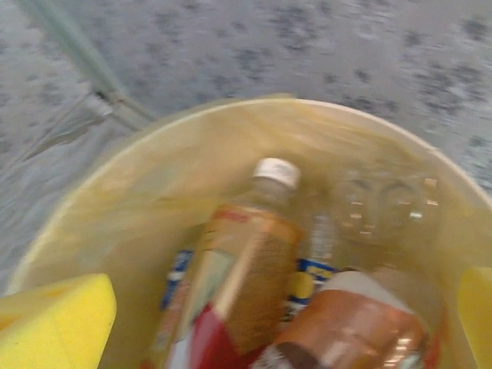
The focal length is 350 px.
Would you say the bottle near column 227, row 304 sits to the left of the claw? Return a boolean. True
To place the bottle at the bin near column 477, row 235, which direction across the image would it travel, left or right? Right
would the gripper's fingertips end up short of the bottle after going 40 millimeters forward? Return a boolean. True
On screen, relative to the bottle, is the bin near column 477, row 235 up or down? Up
